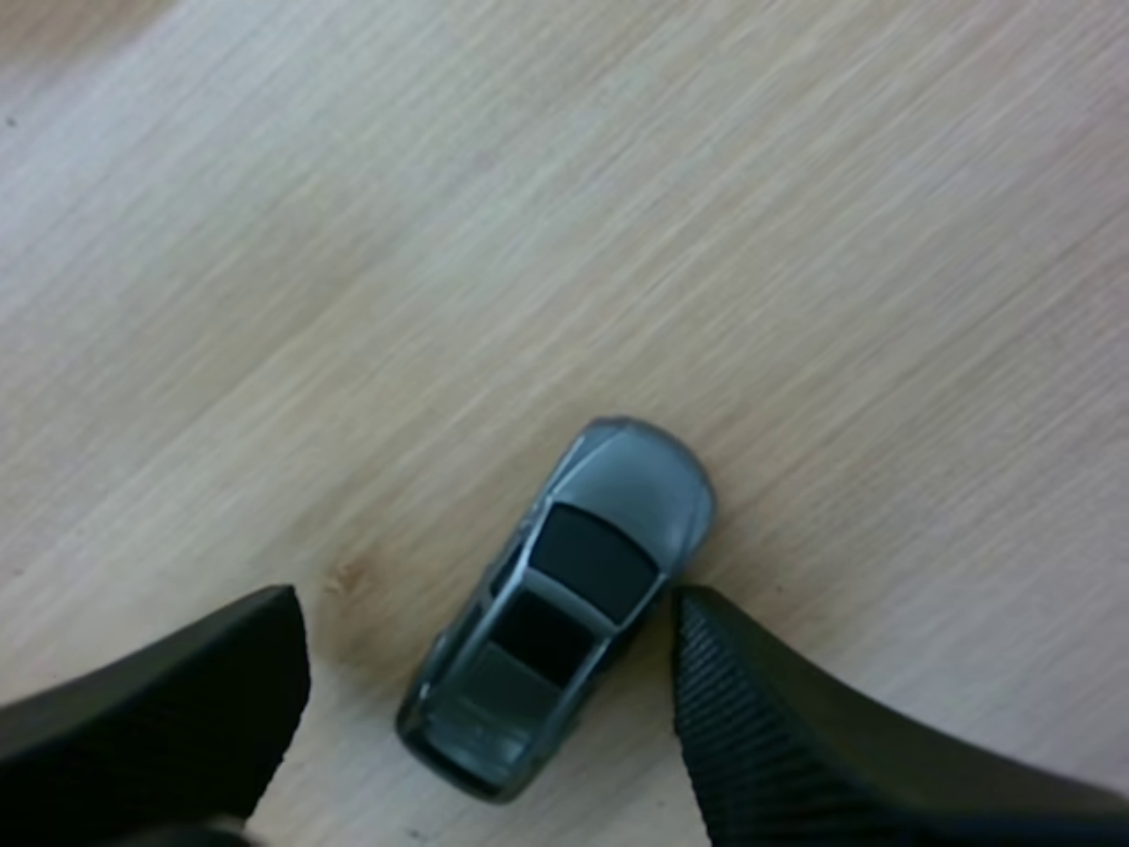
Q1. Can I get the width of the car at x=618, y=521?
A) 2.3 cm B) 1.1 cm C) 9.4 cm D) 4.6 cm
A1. A)

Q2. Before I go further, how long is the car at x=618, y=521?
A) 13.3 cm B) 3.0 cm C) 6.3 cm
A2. C)

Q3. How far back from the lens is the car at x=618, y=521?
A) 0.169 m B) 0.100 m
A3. B)

